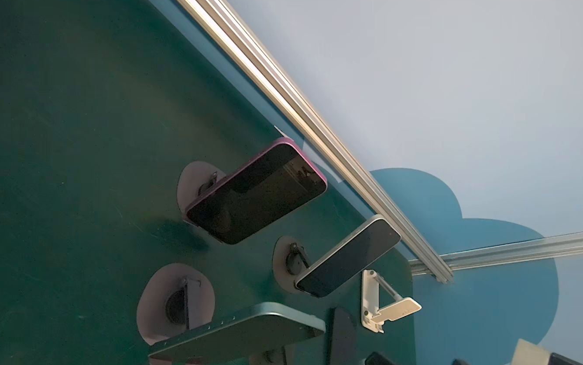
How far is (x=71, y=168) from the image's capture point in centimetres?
26.9

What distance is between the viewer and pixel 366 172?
53.1 centimetres

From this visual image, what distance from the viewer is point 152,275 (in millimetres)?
292

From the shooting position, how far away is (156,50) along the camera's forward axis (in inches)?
14.79

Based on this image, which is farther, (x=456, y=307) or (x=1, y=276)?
(x=456, y=307)

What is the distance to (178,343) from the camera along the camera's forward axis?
0.216 metres

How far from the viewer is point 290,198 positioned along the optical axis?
0.954ft

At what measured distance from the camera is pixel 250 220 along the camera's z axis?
0.313 meters

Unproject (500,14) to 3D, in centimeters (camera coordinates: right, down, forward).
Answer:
(23.9, -17.7, 34.4)

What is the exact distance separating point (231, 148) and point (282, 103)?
9.2 centimetres

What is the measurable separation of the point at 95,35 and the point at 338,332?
49.7cm

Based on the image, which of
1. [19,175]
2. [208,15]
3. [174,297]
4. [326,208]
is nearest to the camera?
[19,175]

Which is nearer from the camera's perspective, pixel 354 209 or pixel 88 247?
pixel 88 247

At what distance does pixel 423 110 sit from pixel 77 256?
0.467 metres

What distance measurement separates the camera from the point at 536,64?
37.9 centimetres

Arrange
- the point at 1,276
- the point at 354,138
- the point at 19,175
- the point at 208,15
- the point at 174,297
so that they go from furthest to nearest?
the point at 354,138 → the point at 208,15 → the point at 174,297 → the point at 19,175 → the point at 1,276

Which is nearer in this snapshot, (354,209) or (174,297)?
(174,297)

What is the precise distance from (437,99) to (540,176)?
26.7 cm

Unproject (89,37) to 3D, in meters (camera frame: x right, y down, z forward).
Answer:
(-0.207, -0.137, 0.318)

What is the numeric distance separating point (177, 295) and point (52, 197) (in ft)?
0.452

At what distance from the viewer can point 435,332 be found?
716 mm

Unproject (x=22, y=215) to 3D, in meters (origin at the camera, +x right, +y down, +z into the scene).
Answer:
(-0.212, 0.025, 0.235)

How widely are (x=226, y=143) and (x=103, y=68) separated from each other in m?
0.155
